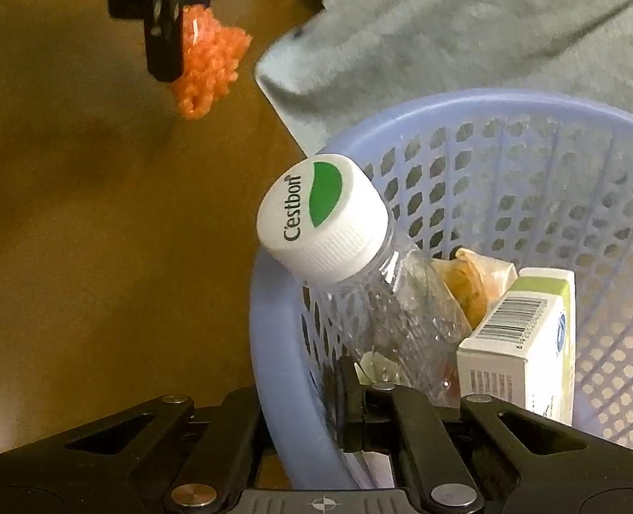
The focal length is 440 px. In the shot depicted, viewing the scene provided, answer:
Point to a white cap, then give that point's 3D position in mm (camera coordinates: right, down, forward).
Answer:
(324, 219), at (2, -8, 90)

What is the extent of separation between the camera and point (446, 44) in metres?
0.32

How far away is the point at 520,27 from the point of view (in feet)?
0.95

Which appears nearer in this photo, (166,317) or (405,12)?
(166,317)

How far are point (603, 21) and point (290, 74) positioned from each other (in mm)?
280

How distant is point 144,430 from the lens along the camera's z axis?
7.0cm

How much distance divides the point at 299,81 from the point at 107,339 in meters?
0.29

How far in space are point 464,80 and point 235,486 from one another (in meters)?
0.36

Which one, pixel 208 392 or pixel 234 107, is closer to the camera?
pixel 208 392

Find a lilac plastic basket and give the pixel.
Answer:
[561, 103]

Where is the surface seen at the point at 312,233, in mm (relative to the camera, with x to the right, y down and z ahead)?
(-1, -5, 89)

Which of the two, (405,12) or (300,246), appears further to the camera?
(405,12)

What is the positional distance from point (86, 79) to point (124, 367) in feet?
0.56

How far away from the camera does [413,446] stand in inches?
2.69

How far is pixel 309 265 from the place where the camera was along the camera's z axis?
0.300ft

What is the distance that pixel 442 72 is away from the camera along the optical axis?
34.1cm

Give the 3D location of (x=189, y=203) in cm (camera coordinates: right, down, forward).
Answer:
(-7.3, -3.1, 24.4)

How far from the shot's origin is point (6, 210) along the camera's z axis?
155 mm

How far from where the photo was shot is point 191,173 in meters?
0.26
